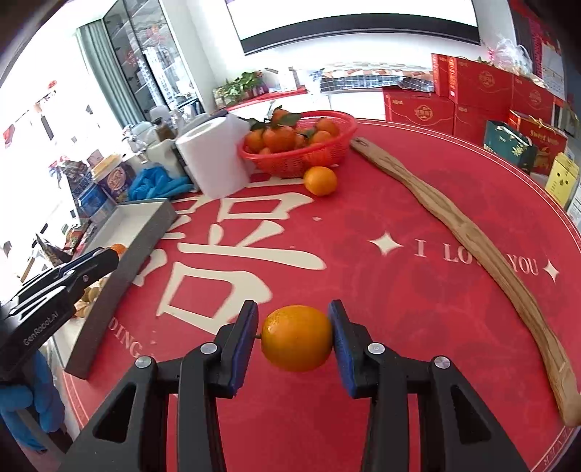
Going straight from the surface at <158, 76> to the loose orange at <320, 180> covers 95.2 inches.
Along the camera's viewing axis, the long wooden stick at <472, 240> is 5.9 inches out.
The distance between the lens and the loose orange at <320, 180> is 9.0 inches.
